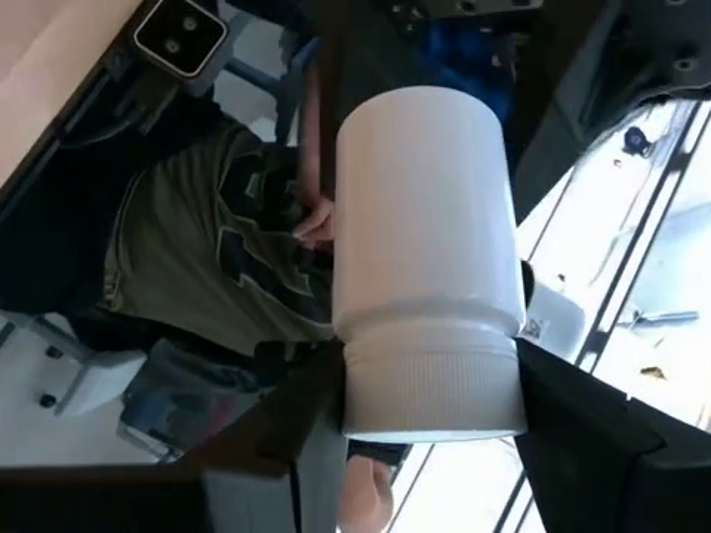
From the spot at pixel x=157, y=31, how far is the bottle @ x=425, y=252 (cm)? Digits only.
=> 27.8
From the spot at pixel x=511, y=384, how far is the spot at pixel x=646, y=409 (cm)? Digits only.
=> 2.4
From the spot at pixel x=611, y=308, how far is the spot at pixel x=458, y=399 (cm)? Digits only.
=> 307.3
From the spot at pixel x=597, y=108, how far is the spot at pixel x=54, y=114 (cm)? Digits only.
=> 29.4
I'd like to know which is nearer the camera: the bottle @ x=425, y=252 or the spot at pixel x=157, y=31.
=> bottle @ x=425, y=252
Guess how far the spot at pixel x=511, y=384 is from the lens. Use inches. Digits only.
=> 3.4
